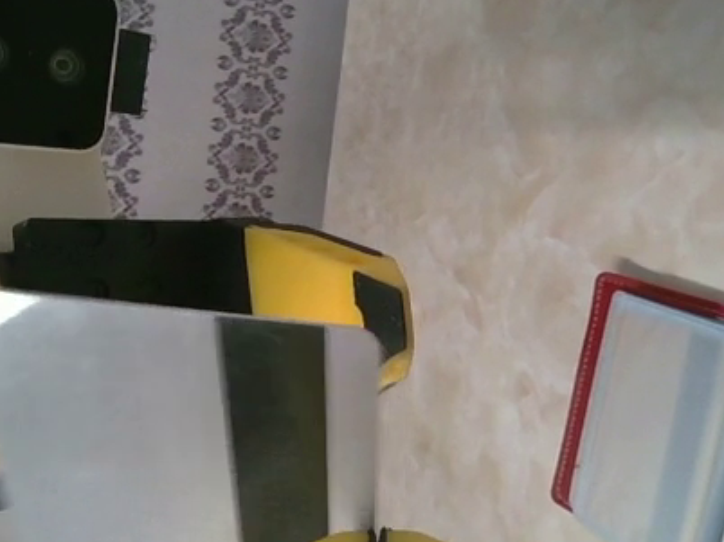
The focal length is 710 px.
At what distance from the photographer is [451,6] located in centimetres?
46.4

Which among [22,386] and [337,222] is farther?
[337,222]

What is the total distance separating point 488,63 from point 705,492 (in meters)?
0.27

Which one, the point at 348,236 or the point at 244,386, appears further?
the point at 348,236

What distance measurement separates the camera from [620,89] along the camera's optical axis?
304 mm

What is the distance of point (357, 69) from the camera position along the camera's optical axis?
0.63 meters

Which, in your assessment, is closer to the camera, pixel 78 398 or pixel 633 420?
pixel 78 398

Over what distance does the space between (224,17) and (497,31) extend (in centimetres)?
37.0

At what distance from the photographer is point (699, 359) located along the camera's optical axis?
24.5 cm

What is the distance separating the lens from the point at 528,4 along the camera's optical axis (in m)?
0.38

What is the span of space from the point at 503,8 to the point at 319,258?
28.2cm

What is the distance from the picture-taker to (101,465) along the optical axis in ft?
0.34

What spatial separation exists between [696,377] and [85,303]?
21.8 centimetres

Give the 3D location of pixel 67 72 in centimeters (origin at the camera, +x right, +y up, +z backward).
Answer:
(-7.4, 5.0, -18.1)

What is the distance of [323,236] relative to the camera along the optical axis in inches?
7.90

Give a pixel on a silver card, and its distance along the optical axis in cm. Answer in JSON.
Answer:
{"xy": [141, 440], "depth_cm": 10.2}

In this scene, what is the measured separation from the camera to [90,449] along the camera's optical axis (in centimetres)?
10.4

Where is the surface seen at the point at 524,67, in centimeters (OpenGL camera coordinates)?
(8.6, 10.7, -37.5)
